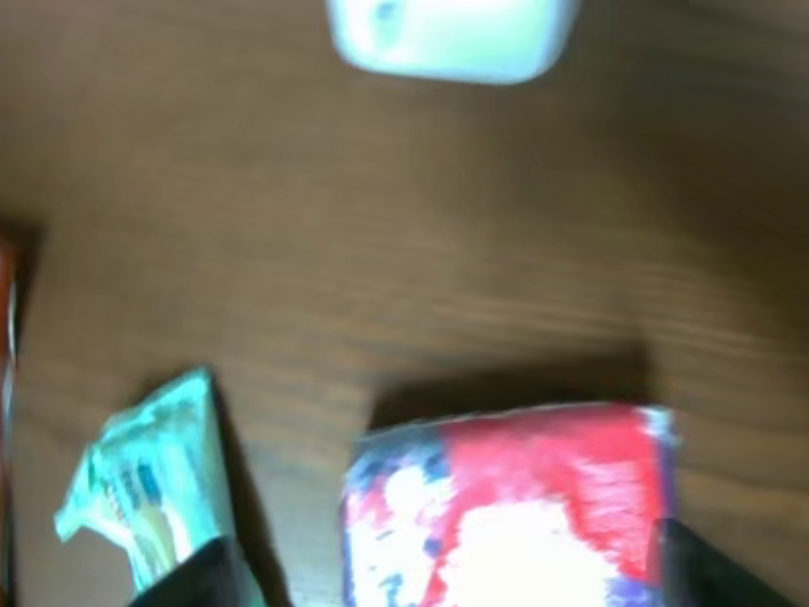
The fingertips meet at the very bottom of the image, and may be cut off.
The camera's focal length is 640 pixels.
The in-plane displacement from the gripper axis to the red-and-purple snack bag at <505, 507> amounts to 0.025 m to the right and 0.069 m down.
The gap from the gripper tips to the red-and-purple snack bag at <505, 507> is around 0.129 m.
